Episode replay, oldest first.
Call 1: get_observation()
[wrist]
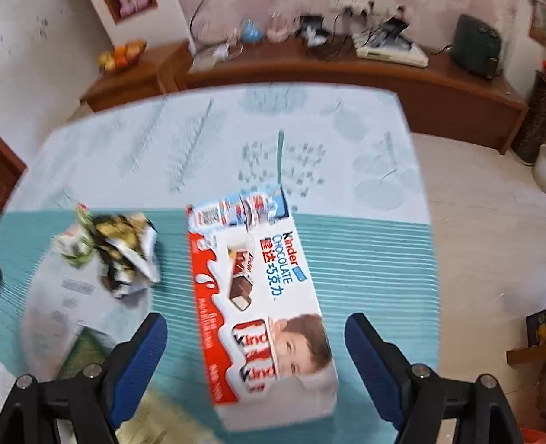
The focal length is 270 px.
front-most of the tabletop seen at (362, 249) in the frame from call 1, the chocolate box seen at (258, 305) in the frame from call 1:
the chocolate box
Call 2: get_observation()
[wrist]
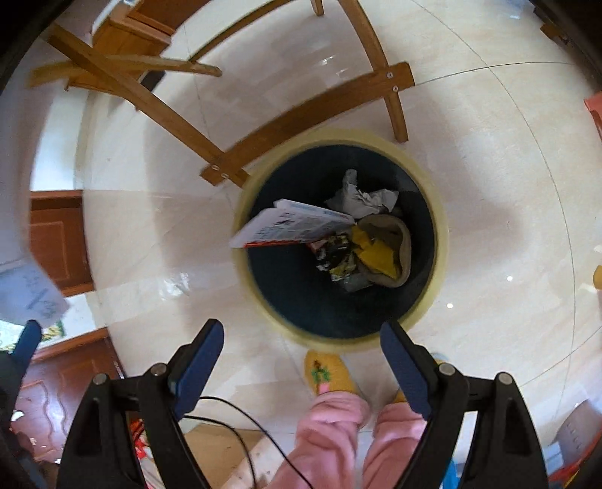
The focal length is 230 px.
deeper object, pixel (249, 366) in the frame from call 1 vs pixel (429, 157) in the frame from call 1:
pixel (429, 157) in the frame from call 1
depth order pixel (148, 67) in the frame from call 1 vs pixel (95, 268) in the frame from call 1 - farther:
pixel (148, 67) in the frame from call 1
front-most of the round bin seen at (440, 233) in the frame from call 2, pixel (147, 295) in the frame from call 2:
the round bin seen at (440, 233) in the frame from call 2
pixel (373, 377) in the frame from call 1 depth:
3.0 inches
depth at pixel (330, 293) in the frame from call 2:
15.4 inches
